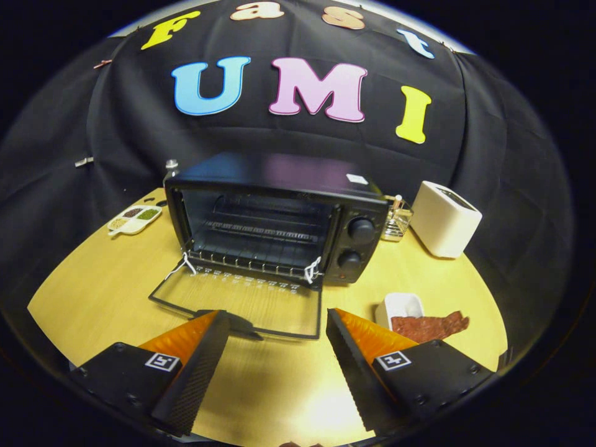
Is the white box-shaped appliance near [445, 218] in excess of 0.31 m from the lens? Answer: yes
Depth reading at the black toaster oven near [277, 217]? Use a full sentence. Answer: The black toaster oven near [277, 217] is at a depth of 0.441 m.
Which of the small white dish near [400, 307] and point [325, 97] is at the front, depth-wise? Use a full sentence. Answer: For the small white dish near [400, 307] versus point [325, 97], closer to the camera is the small white dish near [400, 307].
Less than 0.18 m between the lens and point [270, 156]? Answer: no
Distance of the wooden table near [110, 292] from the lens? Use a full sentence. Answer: In camera coordinates, the wooden table near [110, 292] has a depth of 0.240 m.
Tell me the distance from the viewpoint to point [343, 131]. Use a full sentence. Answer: The z-distance from the camera to point [343, 131] is 0.665 m.
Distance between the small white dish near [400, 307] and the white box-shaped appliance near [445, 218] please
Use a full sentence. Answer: The real-world distance between the small white dish near [400, 307] and the white box-shaped appliance near [445, 218] is approximately 0.294 m.
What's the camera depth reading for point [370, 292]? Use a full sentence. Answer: Seen from the camera, point [370, 292] lies at a depth of 0.340 m.
